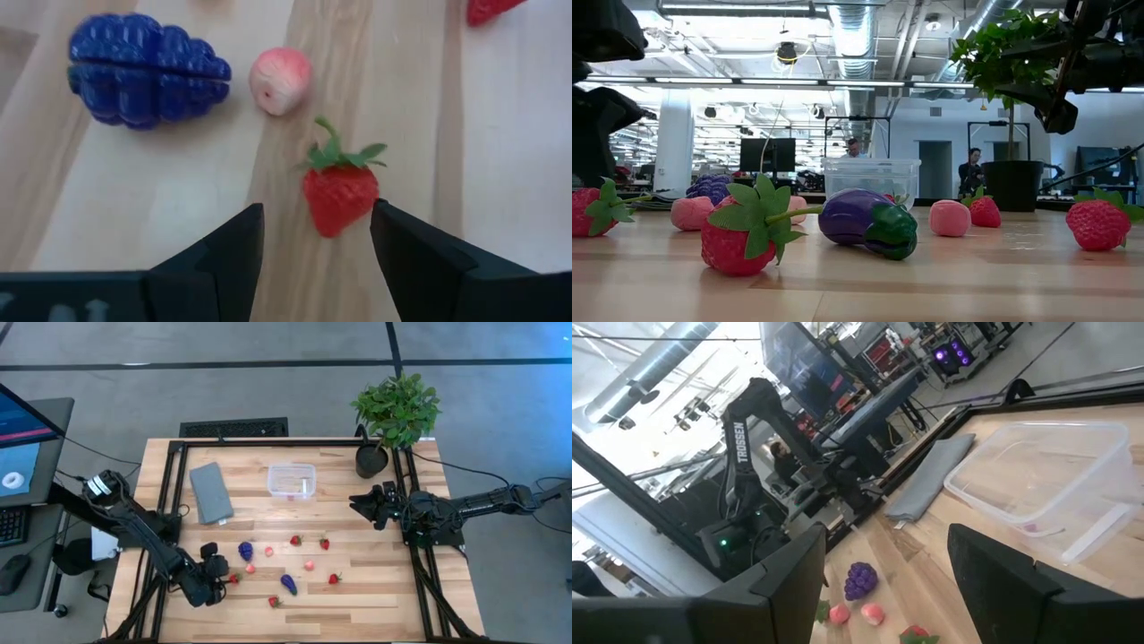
### sideways and vertical correction to aim the gripper at the strawberry seen at (339, 190)?
1 centimetre to the right and 1 centimetre up

